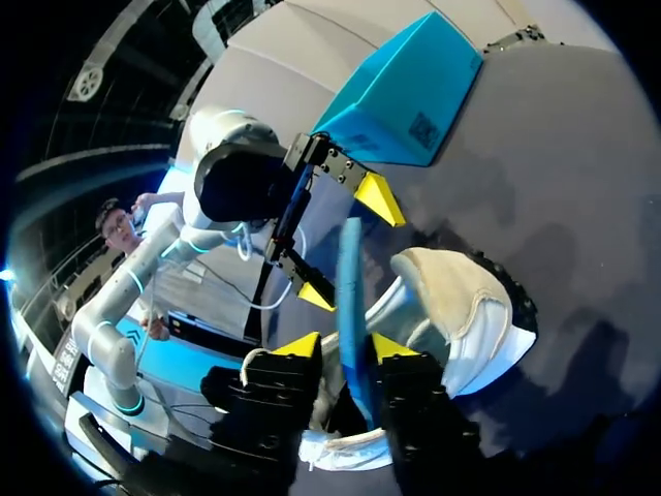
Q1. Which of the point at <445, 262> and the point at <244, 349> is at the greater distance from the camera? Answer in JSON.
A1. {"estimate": "point at <244, 349>"}

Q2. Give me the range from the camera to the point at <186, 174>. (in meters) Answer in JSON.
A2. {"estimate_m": 1.39}

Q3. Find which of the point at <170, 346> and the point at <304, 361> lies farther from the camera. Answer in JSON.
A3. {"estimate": "point at <170, 346>"}

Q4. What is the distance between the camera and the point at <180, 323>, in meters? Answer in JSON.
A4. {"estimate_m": 2.09}

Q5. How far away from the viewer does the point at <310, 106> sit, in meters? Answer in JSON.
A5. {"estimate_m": 1.39}

